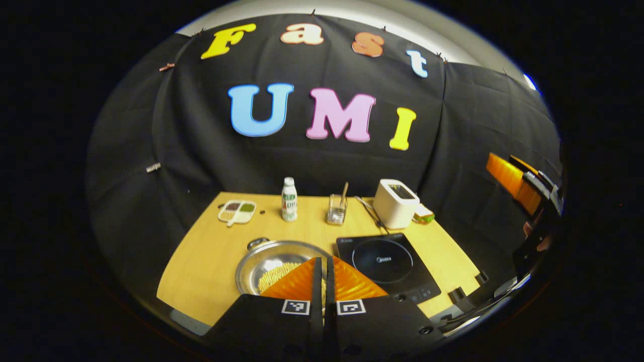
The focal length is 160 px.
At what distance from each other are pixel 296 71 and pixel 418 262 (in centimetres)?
103.7

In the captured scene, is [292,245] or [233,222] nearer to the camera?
[292,245]

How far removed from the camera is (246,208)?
68.2 cm

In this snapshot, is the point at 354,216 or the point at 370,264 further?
the point at 354,216

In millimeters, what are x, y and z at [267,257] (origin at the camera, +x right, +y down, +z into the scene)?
(-159, 249, 416)

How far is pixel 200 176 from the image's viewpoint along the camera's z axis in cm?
75.2

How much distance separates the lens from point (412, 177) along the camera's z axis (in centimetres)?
95.0

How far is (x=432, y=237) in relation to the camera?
1.826 ft

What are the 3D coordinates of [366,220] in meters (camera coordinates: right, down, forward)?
(0.204, 0.191, 0.697)

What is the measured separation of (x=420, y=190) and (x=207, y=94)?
4.771 feet

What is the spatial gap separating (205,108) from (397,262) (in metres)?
1.126

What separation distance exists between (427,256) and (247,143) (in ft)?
3.289

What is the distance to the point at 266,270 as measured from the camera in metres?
0.388

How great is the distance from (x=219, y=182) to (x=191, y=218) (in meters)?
0.380

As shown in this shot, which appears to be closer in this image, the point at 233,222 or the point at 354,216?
the point at 233,222

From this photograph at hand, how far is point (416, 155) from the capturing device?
90.0 cm

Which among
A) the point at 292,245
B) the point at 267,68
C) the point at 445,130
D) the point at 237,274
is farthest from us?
the point at 445,130

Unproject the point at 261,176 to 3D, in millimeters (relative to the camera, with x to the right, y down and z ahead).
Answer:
(-330, -43, 843)

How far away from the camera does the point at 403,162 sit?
907 millimetres

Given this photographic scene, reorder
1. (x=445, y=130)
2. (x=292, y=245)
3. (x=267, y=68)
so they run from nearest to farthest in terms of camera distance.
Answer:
(x=292, y=245), (x=267, y=68), (x=445, y=130)

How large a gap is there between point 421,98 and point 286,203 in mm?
1046

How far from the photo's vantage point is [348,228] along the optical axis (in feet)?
2.110

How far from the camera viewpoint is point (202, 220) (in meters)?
0.564
